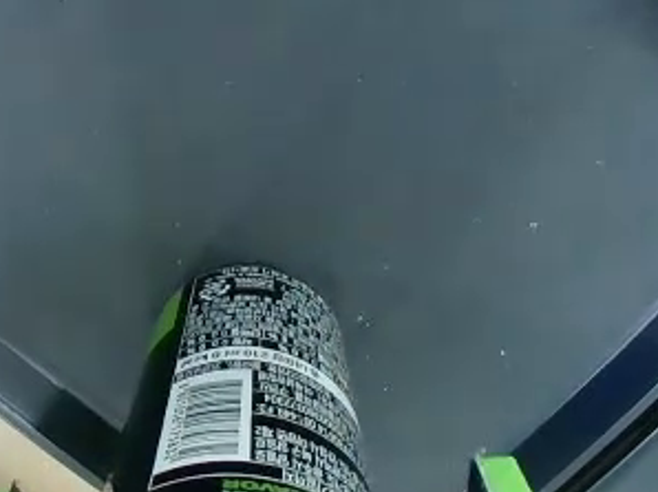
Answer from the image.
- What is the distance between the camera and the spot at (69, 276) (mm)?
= 211
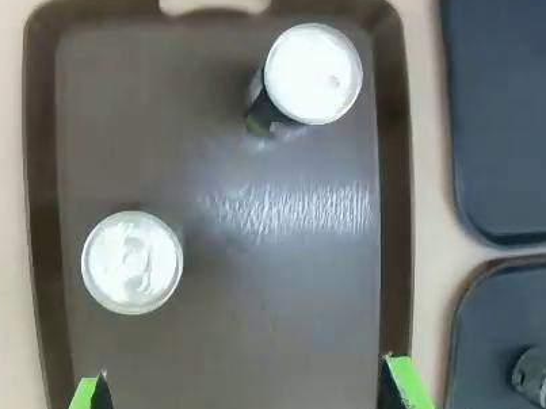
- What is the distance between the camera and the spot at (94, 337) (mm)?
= 355
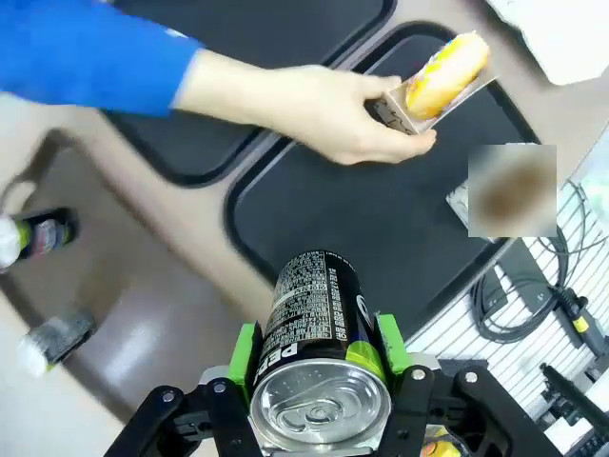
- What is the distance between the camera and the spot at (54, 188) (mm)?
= 362
